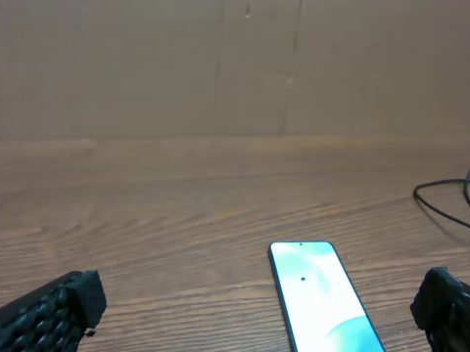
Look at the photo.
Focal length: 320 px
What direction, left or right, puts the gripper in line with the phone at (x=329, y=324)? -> Right
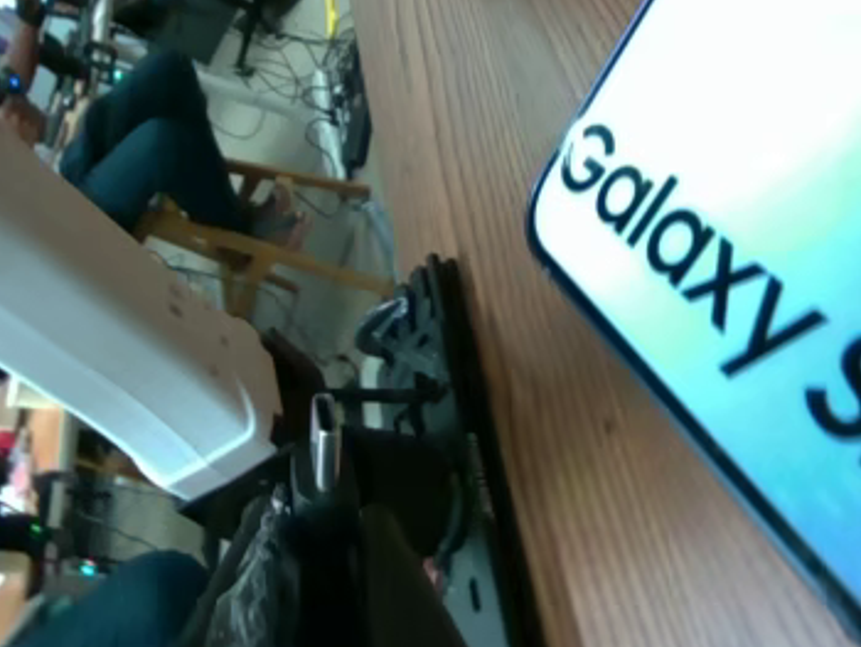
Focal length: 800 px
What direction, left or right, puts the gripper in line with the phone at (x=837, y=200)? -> Right
